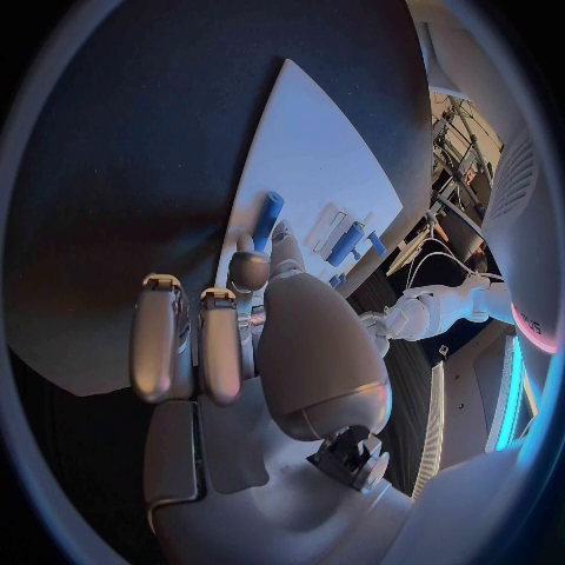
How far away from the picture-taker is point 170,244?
0.109 meters

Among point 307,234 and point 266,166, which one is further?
point 307,234

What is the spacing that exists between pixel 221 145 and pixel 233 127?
0.011 meters

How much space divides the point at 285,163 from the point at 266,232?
4.7 centimetres

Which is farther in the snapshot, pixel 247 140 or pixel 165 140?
pixel 247 140

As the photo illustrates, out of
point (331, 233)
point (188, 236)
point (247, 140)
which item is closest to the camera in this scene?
point (247, 140)

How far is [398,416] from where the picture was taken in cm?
115.3

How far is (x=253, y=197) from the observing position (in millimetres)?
115

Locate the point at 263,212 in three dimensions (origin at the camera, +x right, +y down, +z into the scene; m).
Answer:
(-0.012, -0.044, 0.119)

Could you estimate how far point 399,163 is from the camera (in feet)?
0.559

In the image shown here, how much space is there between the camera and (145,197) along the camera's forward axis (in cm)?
7.5

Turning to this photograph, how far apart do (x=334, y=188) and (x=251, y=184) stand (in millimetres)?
94

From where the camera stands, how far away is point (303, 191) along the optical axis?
134 millimetres

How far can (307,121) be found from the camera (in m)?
0.088

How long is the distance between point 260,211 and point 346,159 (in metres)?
0.094

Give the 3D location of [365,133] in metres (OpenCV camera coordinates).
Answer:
(0.085, -0.115, 0.113)

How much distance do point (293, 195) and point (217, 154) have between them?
0.073 metres

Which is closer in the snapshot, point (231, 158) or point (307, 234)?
point (231, 158)

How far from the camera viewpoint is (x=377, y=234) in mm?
323

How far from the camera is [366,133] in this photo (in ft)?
0.373

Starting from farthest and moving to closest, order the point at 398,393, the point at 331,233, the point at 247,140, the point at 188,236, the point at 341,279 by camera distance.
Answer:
the point at 398,393 → the point at 341,279 → the point at 331,233 → the point at 188,236 → the point at 247,140

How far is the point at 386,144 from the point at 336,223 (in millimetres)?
105

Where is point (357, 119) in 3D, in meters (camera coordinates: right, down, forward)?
(0.069, -0.114, 0.100)
